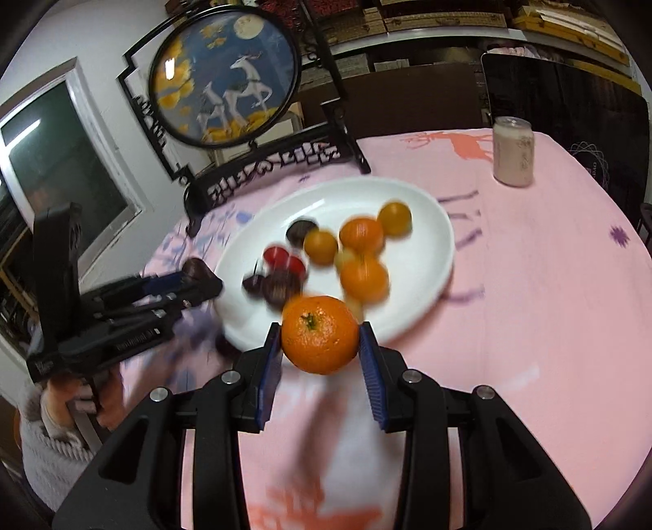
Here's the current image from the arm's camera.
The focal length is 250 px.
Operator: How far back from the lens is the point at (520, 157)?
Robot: 8.9 inches or so.
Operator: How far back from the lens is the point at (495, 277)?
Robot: 7.4 inches or so.
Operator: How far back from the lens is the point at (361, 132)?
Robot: 40.0 inches or so.
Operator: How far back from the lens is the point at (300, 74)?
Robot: 14.1 inches or so.
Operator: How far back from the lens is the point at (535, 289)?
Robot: 6.3 inches or so.
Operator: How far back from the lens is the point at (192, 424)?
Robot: 2.4 inches or so.
